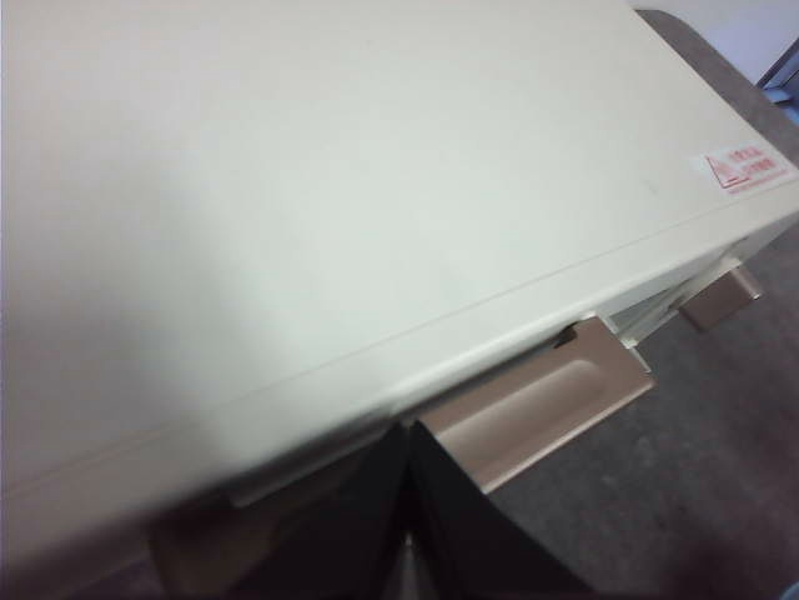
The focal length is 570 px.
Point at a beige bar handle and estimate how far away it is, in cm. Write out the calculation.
Pixel: (549, 400)
Endpoints: (517, 366), (565, 442)
Span in pixels = √((565 - 517)² + (442 - 366)²) = 90 px
Actual span ≈ 2.3 cm
Distance from the camera = focal length × actual span / span in pixels = 570 × 2.3 / 90 = 14.6 cm
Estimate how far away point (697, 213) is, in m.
0.206
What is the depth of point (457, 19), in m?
0.226
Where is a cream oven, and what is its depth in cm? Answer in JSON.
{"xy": [313, 188], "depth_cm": 15.4}
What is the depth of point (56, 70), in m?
0.152
